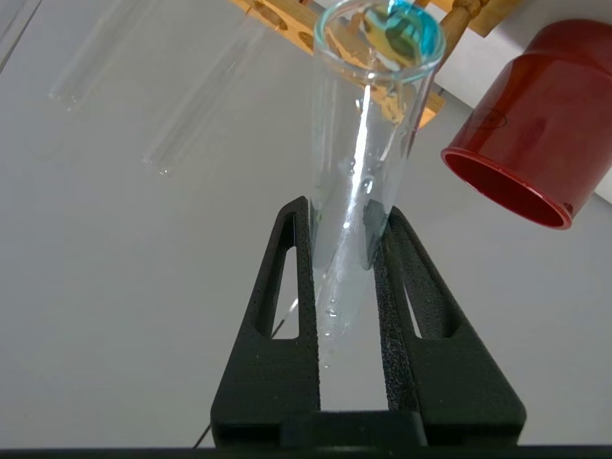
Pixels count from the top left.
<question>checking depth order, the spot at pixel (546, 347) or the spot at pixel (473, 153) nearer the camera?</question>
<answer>the spot at pixel (473, 153)</answer>
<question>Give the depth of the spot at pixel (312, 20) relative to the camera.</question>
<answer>around 19.9 centimetres</answer>
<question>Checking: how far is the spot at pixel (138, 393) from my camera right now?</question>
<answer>around 48.2 centimetres</answer>
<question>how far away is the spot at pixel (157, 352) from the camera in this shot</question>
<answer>around 47.4 centimetres</answer>
